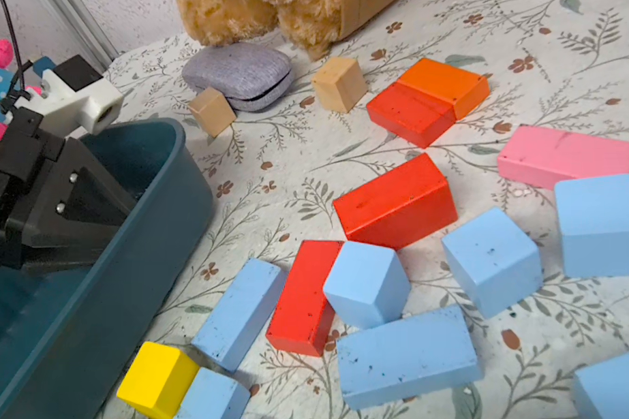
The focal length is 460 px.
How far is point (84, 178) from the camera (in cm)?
29.1
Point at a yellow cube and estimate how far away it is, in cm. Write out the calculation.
Pixel: (159, 375)
Edge pixels: (131, 366), (184, 395)
Apparent size = √((184 − 131)² + (395 − 366)²) = 60 px
True size ≈ 3.3 cm
Depth = focal length × true size ÷ apparent size = 460 × 3.3 ÷ 60 = 25.3 cm
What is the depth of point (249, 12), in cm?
44.2
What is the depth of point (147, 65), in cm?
66.5
